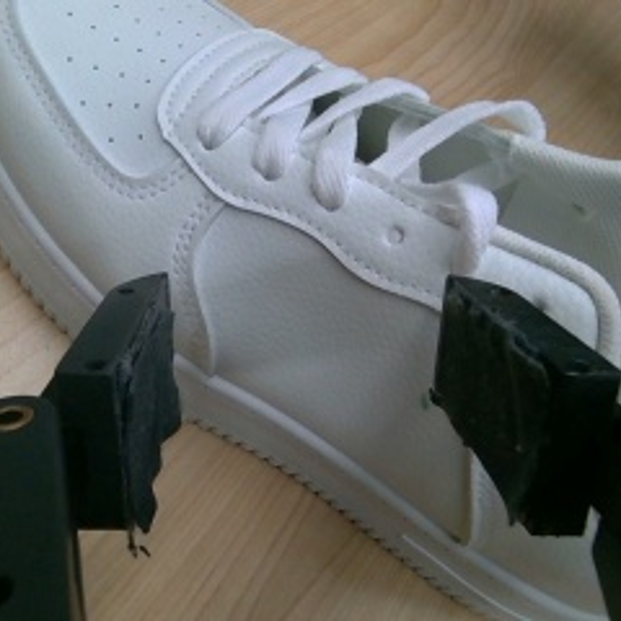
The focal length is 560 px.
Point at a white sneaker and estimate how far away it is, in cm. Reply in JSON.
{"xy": [164, 151], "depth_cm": 13.8}
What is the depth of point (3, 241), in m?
0.163
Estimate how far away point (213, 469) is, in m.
0.172
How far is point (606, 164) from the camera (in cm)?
12.5
